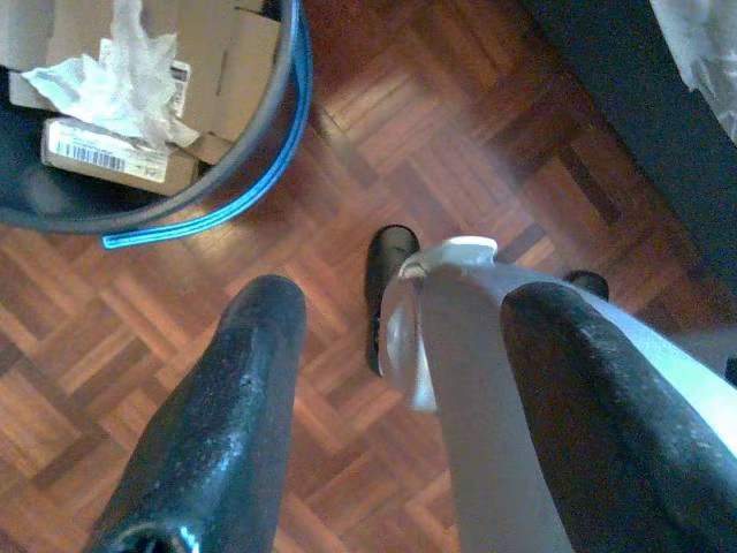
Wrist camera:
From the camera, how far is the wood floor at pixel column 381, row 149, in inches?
23
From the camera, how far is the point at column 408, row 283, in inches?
14
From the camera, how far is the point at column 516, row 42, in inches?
23
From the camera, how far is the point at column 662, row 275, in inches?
25
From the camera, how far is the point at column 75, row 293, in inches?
24
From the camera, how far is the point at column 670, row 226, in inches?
24
